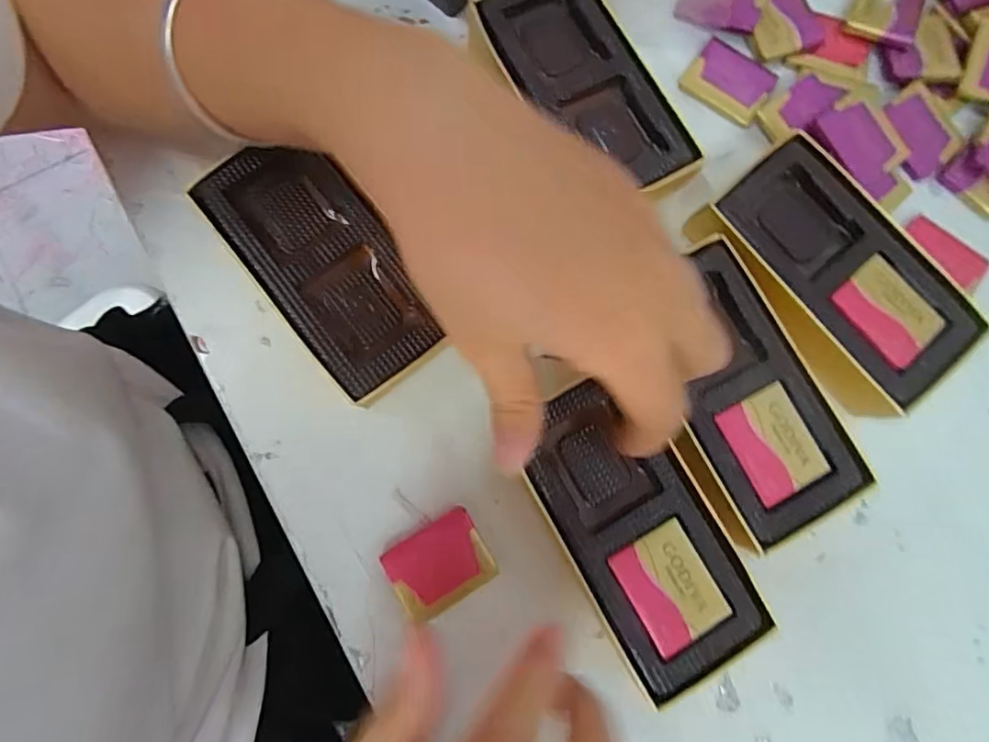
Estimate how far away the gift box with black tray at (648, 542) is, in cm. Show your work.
Endpoints: (558, 392), (717, 671)
Physical size: about 12.8 cm
Size in the image = sqrt((717 - 558)^2 + (671 - 392)^2) = 321 px
Focal length: about 560 px
Depth = focal length * physical size / size in the image = 560 * 12.8 / 321 = 22.3 cm
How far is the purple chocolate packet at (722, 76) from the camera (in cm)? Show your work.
Endpoints: (693, 59), (762, 105)
Physical size: about 4.1 cm
Size in the image = sqrt((762 - 693)^2 + (105 - 59)^2) = 83 px
Depth = focal length * physical size / size in the image = 560 * 4.1 / 83 = 27.7 cm
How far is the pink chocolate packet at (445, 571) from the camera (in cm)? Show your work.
Endpoints: (394, 592), (479, 537)
Physical size: about 4.2 cm
Size in the image = sqrt((479 - 394)^2 + (592 - 537)^2) = 101 px
Depth = focal length * physical size / size in the image = 560 * 4.2 / 101 = 23.3 cm
